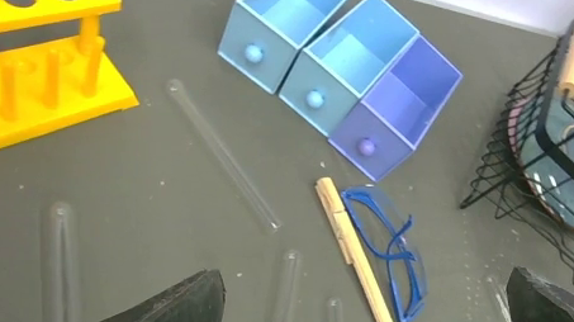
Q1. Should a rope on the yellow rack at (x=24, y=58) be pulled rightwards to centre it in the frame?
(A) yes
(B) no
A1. (A)

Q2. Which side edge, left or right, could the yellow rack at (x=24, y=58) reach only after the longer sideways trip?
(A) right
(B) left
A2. (A)

